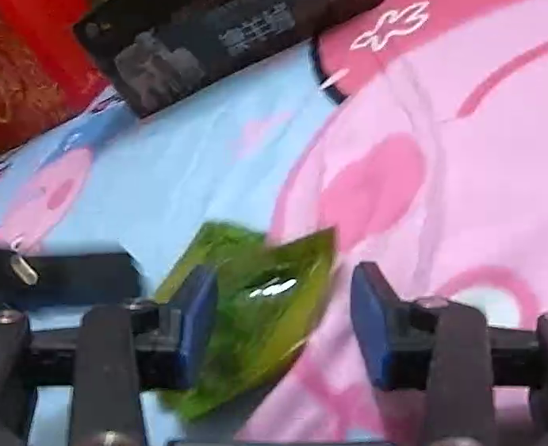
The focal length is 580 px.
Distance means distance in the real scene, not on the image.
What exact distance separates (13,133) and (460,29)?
555mm

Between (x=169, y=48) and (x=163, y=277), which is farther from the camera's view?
(x=169, y=48)

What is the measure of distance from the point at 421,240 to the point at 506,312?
39mm

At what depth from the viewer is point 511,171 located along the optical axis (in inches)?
6.36

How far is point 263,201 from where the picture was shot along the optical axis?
0.760 feet

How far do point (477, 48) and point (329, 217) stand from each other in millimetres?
89

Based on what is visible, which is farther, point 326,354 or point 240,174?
point 240,174

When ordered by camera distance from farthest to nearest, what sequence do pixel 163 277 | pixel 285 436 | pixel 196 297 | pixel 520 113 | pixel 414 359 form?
1. pixel 163 277
2. pixel 520 113
3. pixel 285 436
4. pixel 196 297
5. pixel 414 359

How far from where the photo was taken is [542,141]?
16.1cm

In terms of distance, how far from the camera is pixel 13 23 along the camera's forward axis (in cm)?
50.8

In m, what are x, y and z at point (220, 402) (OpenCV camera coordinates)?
(-0.015, 0.051, 0.163)

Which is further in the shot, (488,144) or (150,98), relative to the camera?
(150,98)

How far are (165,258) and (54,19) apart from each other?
0.406 meters

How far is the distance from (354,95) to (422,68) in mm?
32

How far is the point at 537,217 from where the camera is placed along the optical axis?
0.482 feet

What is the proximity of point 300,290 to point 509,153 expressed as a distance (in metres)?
0.074

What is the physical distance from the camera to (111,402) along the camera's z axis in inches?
2.76

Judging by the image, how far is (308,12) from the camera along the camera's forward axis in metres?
0.316

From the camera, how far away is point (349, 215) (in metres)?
0.195

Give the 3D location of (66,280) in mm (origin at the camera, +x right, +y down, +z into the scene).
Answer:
(-67, 20, 184)

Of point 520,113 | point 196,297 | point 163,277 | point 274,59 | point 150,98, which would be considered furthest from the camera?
point 150,98

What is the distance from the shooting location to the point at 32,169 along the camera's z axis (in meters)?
0.502

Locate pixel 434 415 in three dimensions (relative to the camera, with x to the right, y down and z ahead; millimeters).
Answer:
(19, 24, 67)
